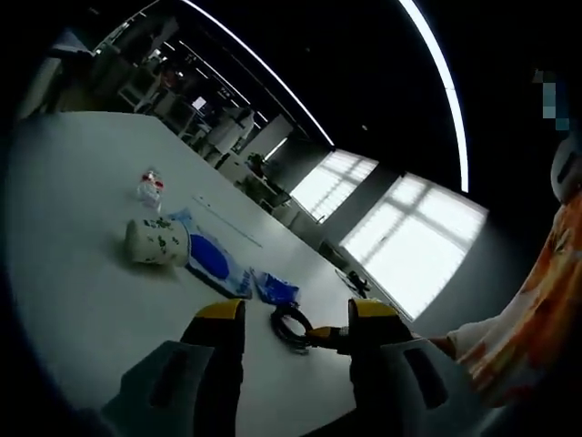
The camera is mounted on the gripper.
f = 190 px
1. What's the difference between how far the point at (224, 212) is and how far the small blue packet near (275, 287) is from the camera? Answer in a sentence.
The point at (224, 212) sits deeper in the scene than the small blue packet near (275, 287), by 176 mm.
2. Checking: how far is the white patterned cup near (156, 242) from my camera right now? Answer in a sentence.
From the viewpoint of this photo, the white patterned cup near (156, 242) is 188 mm away.
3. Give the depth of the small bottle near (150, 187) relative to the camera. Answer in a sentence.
From where the picture was taken, the small bottle near (150, 187) is about 252 mm away.
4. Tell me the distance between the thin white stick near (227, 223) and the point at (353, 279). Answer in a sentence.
Going straight from the thin white stick near (227, 223) to the point at (353, 279) covers 1473 mm.
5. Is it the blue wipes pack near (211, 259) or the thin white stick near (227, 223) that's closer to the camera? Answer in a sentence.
Between the blue wipes pack near (211, 259) and the thin white stick near (227, 223), the one more in the foreground is the blue wipes pack.
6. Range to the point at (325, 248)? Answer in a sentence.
Measured from the camera, the point at (325, 248) is 2481 mm away.
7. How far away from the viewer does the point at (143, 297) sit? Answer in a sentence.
The point at (143, 297) has a depth from the camera of 157 mm.
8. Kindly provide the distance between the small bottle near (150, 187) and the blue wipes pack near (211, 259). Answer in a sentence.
The blue wipes pack near (211, 259) lies at a distance from the small bottle near (150, 187) of about 176 mm.
